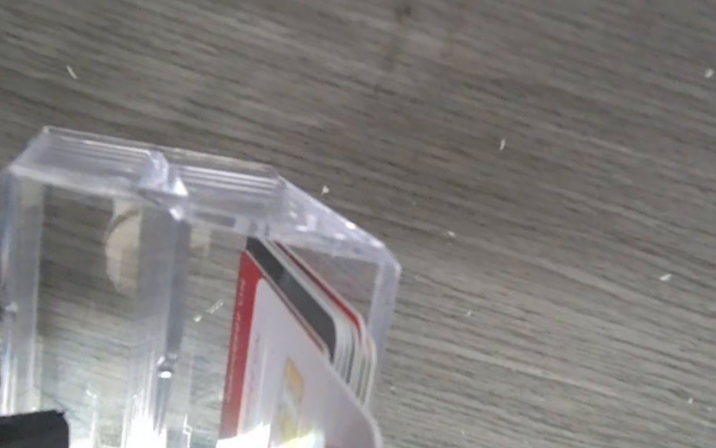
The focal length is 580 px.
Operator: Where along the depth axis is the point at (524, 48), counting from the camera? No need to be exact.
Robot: 0.14 m
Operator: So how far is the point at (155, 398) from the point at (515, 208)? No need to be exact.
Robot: 0.10 m
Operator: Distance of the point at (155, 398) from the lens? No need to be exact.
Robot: 0.15 m
